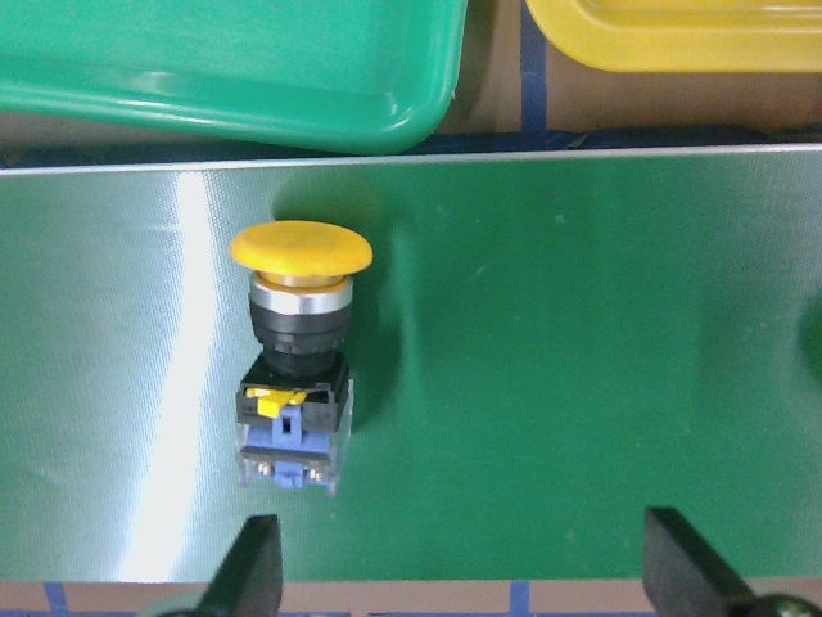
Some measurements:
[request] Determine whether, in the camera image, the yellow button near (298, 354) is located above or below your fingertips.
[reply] above
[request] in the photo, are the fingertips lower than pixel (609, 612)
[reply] no
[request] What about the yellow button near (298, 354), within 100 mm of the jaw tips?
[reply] yes
